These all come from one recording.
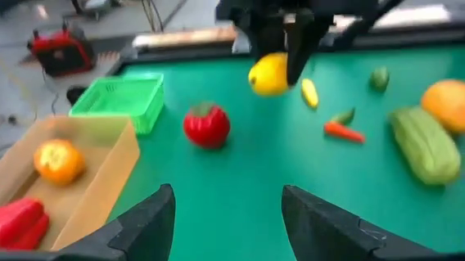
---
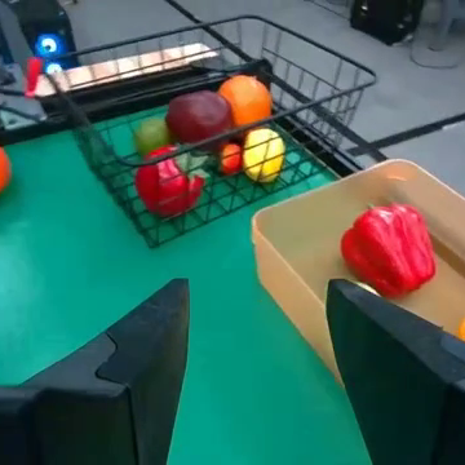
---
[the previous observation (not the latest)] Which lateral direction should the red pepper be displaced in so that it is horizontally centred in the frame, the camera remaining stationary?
right
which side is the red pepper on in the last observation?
right
